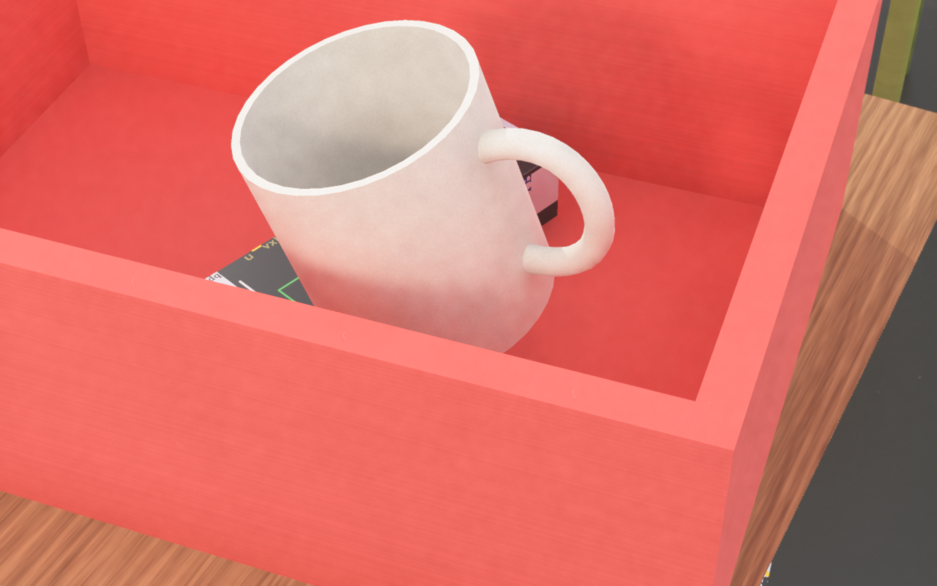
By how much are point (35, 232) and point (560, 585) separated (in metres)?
0.306

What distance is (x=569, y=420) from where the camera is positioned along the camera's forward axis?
421 mm

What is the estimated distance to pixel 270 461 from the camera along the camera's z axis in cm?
48.4

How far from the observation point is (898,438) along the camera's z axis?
1.508m

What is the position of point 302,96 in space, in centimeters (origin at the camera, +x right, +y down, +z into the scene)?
(-5.8, -6.8, 53.0)

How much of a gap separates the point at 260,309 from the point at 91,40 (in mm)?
340

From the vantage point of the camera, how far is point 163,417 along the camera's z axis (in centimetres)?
48.9

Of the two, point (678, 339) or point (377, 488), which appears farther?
point (678, 339)

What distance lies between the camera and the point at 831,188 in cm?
55.6

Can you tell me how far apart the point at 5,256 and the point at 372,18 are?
0.822 ft

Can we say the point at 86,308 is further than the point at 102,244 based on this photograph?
No

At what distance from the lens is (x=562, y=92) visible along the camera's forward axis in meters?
0.660

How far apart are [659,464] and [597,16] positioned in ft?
0.864

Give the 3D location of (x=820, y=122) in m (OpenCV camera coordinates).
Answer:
(0.118, -0.057, 0.511)

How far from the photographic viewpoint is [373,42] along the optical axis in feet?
1.724

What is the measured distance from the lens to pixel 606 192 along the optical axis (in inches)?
19.02

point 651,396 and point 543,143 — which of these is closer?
point 651,396
